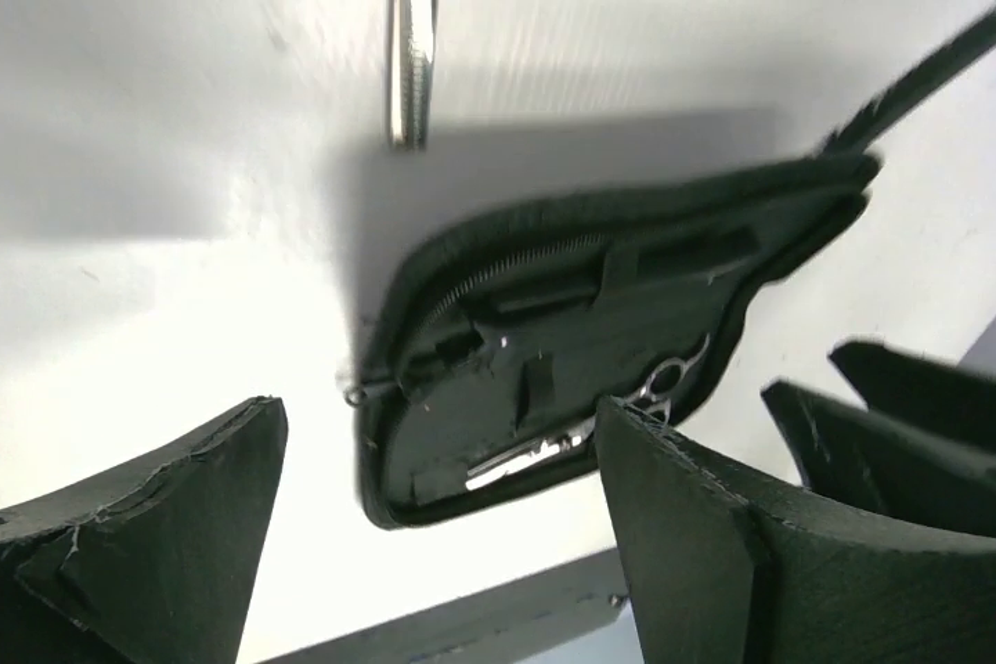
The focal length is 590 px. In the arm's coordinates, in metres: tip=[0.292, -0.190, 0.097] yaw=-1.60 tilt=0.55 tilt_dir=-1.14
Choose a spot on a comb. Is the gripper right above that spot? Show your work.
Comb: at (930, 71)
Where the gripper would land: (331, 275)
Error right in the image ≈ 0.317 m
Error up in the image ≈ 0.037 m
Image right, in the arm's axes = (cos(yaw), sin(yaw)) = (cos(-1.60), sin(-1.60)) = (-0.029, -1.000)
Image up, in the arm's axes = (-sin(yaw), cos(yaw)) = (1.000, -0.029)
Move = error right × image right + error up × image up = 0.317 × (-0.029, -1.000) + 0.037 × (1.000, -0.029) = (0.028, -0.318) m
Target = tip + move = (0.292, -0.190) + (0.028, -0.318) = (0.320, -0.508) m
Length of the move = √(0.028² + (-0.318)²) = 0.319 m
Lined up (within 0.02 m)? 0.319 ≥ 0.02, so no
